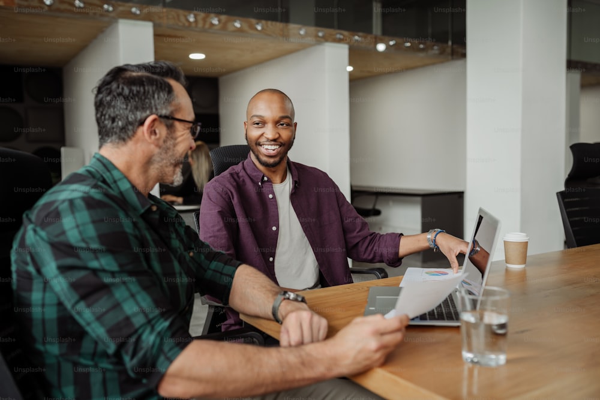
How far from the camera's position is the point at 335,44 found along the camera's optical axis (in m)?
5.18

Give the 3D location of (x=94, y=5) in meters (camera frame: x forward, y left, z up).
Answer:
(3.95, 1.53, 1.46)

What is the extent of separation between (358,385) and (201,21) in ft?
12.3

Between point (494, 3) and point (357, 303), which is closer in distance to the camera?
point (357, 303)

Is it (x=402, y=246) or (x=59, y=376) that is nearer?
(x=59, y=376)

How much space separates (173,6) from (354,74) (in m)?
3.38

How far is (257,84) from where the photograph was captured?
633 centimetres

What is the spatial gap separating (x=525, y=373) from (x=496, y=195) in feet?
12.3

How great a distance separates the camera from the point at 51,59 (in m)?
5.95

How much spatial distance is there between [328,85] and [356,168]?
110 inches

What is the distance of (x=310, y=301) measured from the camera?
1.44 m

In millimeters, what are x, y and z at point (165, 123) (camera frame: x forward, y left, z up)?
(1184, 300, 172)

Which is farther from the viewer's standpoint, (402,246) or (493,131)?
(493,131)

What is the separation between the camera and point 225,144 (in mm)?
7289

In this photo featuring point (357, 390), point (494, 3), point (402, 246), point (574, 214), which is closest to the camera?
point (357, 390)

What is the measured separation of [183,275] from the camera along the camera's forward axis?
122 cm

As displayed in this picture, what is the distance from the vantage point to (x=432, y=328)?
119 centimetres

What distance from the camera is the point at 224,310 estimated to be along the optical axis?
1.92 m

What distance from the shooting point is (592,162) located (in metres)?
2.85

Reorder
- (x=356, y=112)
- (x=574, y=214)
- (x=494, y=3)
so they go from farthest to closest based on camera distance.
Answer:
(x=356, y=112), (x=494, y=3), (x=574, y=214)

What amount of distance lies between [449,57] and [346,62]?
1440 millimetres

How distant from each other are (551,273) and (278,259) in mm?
979

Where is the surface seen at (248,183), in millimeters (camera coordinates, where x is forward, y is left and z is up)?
(2119, 206, 65)
